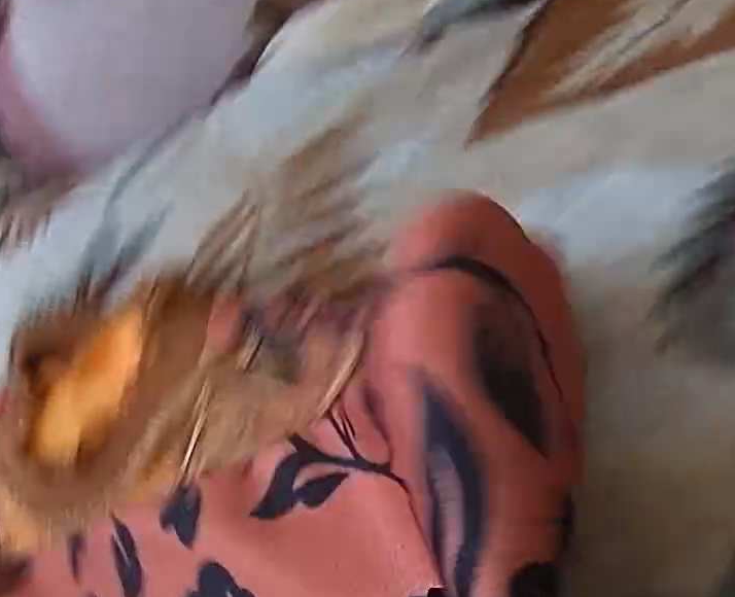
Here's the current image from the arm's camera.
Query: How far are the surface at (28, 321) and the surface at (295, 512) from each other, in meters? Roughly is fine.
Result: 0.31 m
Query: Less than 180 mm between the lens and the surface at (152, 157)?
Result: Nope
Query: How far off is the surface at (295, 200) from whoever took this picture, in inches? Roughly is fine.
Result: 11 in
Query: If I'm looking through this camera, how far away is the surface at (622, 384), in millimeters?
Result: 145 mm
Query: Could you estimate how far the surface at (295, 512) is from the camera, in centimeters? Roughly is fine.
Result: 16 cm
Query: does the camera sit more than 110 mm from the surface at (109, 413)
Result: Yep
